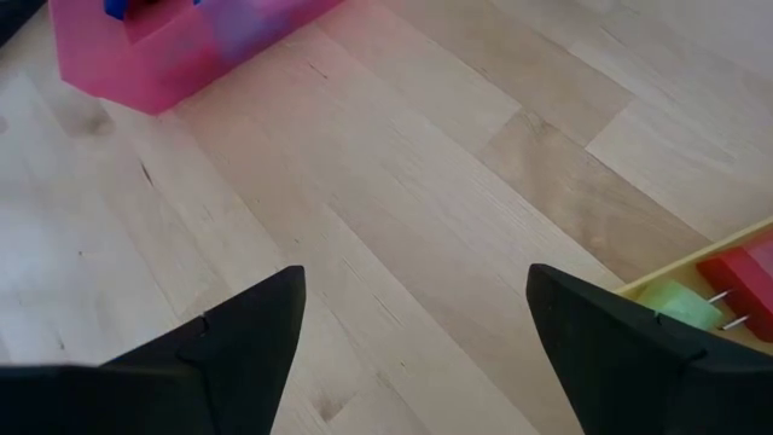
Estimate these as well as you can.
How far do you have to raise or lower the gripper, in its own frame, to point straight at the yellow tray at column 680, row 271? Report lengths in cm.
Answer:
Down 4.5 centimetres.
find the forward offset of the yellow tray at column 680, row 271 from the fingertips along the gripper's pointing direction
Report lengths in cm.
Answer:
Approx. 9.2 centimetres.
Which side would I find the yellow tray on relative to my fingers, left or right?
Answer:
Right.
